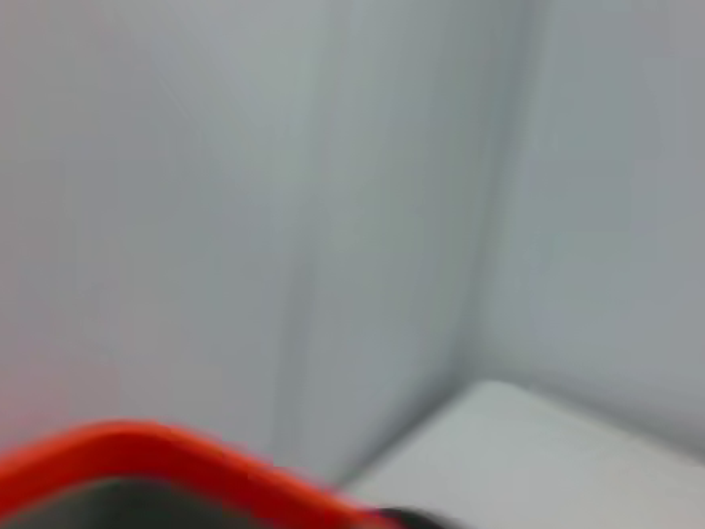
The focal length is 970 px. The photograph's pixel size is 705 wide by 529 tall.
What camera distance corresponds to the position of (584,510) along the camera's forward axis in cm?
79.0

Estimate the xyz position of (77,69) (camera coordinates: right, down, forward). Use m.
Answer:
(-0.110, -0.079, 0.387)

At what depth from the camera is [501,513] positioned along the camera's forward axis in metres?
0.765

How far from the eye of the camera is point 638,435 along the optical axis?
93.1 centimetres

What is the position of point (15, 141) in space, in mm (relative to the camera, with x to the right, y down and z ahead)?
(-129, -47, 369)

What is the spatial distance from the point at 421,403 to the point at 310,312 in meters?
0.292

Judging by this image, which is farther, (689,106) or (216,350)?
(689,106)

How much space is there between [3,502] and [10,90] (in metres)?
0.165

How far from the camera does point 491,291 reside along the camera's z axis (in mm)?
973

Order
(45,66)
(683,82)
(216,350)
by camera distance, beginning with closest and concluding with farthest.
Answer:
1. (45,66)
2. (216,350)
3. (683,82)

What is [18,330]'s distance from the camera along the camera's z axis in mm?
402

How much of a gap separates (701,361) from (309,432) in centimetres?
40.0

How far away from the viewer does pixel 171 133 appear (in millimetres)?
454

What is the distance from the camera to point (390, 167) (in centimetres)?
69.4

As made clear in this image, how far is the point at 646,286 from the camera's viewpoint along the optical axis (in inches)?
35.58

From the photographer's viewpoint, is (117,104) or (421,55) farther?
(421,55)

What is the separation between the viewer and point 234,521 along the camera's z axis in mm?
422

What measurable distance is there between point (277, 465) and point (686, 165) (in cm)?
44.7

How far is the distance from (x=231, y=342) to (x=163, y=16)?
20.8 cm

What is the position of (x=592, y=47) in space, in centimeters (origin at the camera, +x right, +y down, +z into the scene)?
(20.8, -19.0, 85.7)

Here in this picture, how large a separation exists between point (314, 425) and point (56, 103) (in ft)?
1.251

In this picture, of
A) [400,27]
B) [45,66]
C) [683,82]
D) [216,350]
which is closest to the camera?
[45,66]

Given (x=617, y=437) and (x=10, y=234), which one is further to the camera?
(x=617, y=437)
